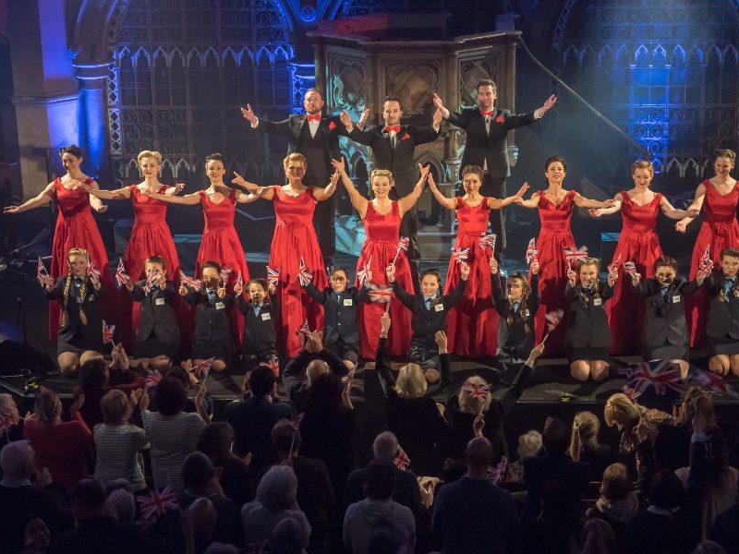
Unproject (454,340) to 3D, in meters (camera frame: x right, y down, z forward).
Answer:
(0.59, 0.43, 8.35)

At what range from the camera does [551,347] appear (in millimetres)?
8342

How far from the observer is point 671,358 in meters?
7.84

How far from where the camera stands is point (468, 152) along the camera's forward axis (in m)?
8.78

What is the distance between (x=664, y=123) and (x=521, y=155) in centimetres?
195

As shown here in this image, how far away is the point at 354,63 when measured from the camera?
949 cm

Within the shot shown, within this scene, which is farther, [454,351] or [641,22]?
[641,22]

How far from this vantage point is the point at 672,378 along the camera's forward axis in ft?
22.3

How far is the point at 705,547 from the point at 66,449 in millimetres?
3103

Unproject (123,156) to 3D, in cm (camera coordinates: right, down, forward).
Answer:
(-250, -123, 1243)

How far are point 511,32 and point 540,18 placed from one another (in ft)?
9.19

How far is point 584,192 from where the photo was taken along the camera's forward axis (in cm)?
1068

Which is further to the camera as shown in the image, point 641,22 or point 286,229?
point 641,22

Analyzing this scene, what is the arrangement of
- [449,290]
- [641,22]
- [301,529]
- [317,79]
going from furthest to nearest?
[641,22] → [317,79] → [449,290] → [301,529]

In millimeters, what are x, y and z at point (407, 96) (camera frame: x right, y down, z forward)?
(297, -1397, 9410)

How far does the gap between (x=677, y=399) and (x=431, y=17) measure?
12.4ft

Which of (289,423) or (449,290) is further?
(449,290)

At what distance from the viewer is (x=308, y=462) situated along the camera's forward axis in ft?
17.5

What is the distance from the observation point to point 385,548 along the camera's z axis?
4.39 metres

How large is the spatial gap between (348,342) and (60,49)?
5.31m

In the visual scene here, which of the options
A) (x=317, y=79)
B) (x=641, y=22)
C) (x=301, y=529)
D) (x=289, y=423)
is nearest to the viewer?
(x=301, y=529)

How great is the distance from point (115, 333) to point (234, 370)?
99 cm

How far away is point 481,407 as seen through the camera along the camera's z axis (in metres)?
6.11
